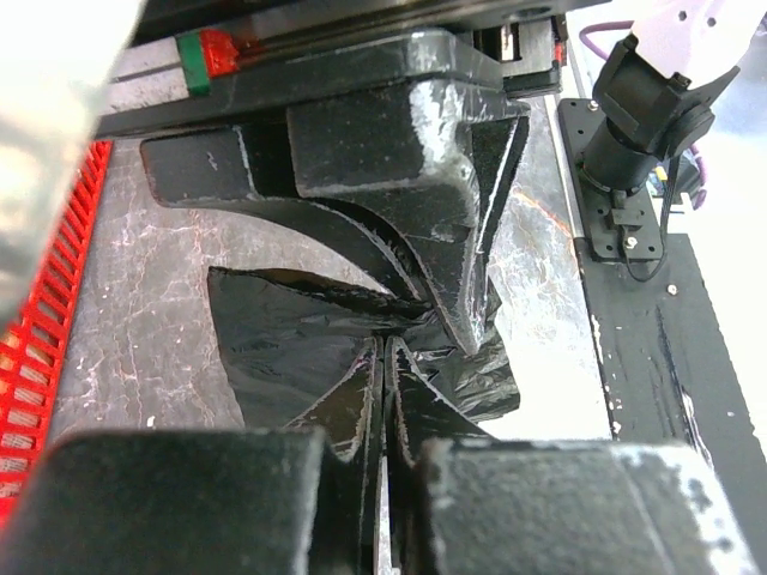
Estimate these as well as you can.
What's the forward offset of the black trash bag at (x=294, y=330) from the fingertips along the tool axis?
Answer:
~0.8 centimeters
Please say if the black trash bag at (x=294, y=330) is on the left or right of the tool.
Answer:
Left
